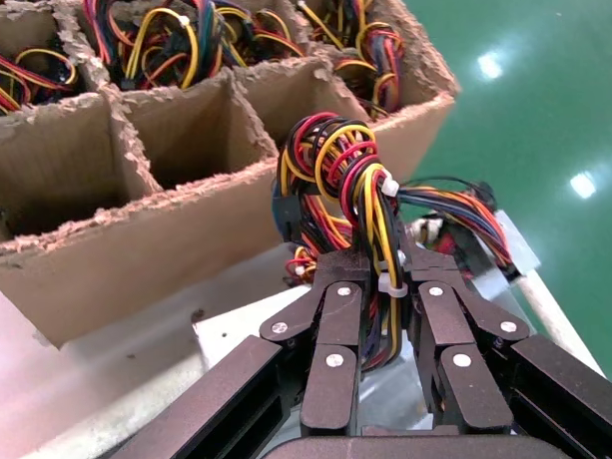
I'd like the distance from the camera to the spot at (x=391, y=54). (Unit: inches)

approx. 15.2 inches

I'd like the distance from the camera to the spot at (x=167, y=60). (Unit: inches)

approx. 14.1 inches

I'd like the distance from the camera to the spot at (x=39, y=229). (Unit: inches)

approx. 15.6 inches

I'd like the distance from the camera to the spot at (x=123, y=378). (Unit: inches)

approx. 17.9 inches

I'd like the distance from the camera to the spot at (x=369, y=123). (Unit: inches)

approx. 14.7 inches

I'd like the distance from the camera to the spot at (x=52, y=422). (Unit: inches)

approx. 16.8 inches

